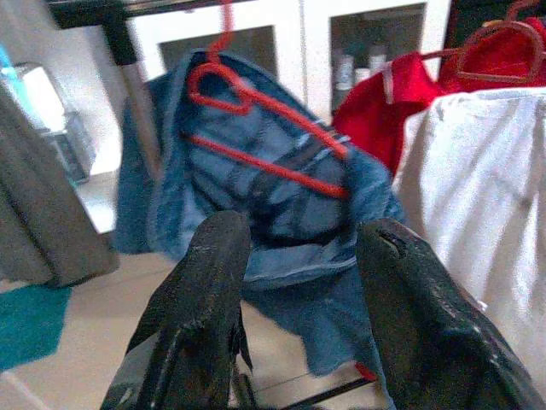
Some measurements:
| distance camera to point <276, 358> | 95 centimetres |
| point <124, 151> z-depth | 40 centimetres |
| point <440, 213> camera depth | 38 centimetres |
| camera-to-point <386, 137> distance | 49 centimetres |
